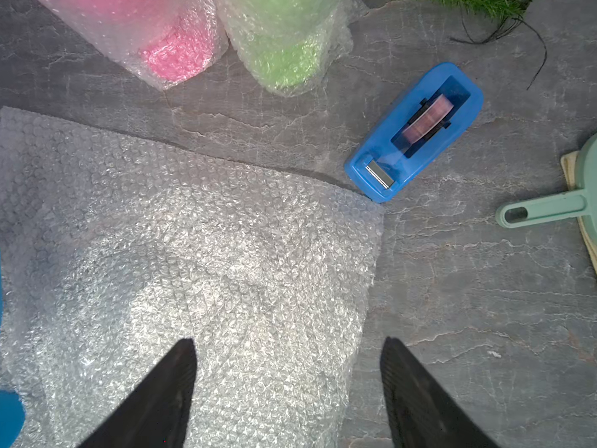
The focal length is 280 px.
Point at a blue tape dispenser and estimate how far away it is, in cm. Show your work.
Location: (425, 121)
Edges: (391, 107), (436, 157)
Size in pixels = √((436 - 391)² + (157 - 107)²) = 67 px
Real size ≈ 5.5 cm
Depth = focal length · real size / size in pixels = 280 · 5.5 / 67 = 23.0 cm
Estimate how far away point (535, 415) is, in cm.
27.2
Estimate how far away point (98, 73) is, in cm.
29.4
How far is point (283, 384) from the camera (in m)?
0.278
